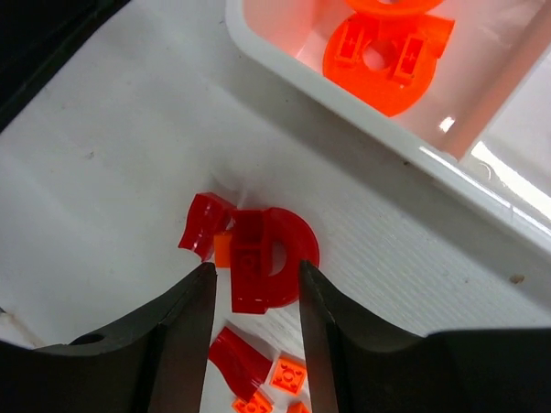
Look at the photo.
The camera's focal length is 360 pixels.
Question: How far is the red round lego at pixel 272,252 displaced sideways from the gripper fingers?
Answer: right: 0.007 metres

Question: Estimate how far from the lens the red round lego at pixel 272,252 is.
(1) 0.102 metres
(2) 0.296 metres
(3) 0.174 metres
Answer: 3

